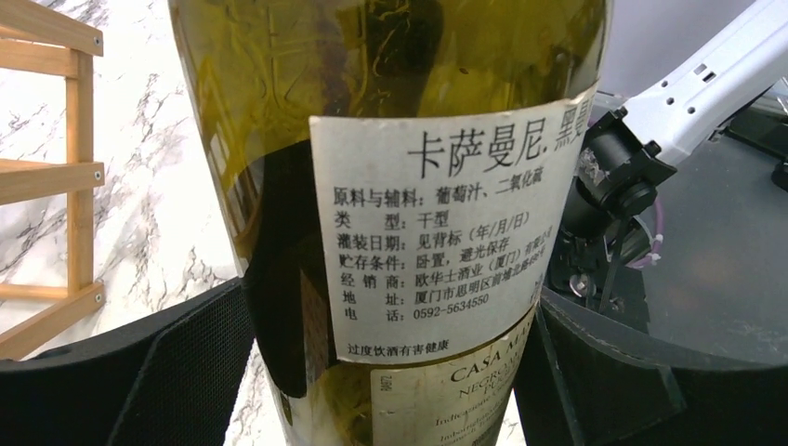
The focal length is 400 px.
Side of the label the gripper is on (as seen in the image): left
Considering only the image's vertical axis, the way the bottle lies from the label is up.
Direction to move the gripper sideways, away from the wooden wine rack located at (50, 45): right.
